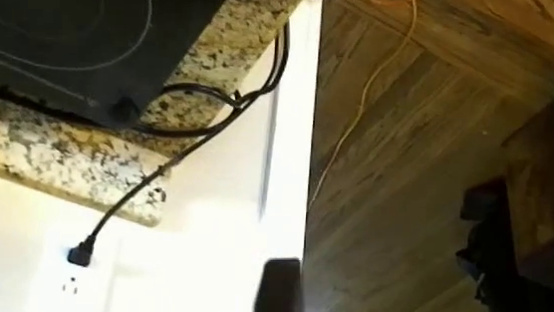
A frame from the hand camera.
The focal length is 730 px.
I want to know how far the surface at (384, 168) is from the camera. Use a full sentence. The distance from the camera to the surface at (384, 168) is 257cm.
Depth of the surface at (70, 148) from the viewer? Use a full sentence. From where the picture was taken, the surface at (70, 148) is about 94cm away.
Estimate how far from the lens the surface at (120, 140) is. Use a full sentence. The scene depth at the surface at (120, 140) is 97cm.
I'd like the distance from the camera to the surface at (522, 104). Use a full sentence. From the lens, the surface at (522, 104) is about 223cm away.
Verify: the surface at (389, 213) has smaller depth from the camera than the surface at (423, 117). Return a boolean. False
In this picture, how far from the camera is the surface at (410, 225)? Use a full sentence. From the lens, the surface at (410, 225) is about 283cm away.
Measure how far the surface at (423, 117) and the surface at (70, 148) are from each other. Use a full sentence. The surface at (423, 117) and the surface at (70, 148) are 157cm apart.
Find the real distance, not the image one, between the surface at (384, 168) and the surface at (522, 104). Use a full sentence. The surface at (522, 104) lies at a distance from the surface at (384, 168) of about 55cm.
